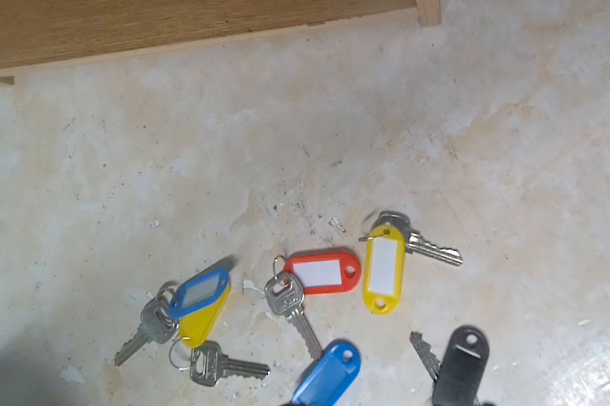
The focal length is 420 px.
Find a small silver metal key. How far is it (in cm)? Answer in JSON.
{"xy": [212, 365], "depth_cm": 26.8}
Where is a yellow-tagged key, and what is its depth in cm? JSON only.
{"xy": [384, 245], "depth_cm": 24.8}
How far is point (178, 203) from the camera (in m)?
0.280
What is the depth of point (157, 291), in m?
0.280
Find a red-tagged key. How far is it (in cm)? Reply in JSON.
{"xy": [329, 271], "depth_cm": 25.5}
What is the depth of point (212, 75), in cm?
28.0
